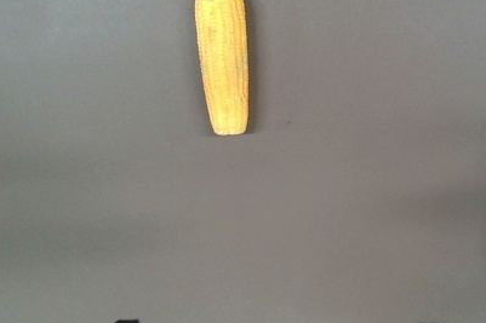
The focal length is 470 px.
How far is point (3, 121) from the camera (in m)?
0.55
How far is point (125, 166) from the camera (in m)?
0.56
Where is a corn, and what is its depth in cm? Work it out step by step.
Pixel: (222, 59)
Edge pixels: (199, 63), (248, 59)
Size in the image = √((248 - 199)² + (63 - 59)²) = 49 px
Physical size ≈ 5.2 cm
Distance from the camera = focal length × physical size / size in the image = 470 × 5.2 / 49 = 49.9 cm
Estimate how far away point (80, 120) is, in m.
0.55
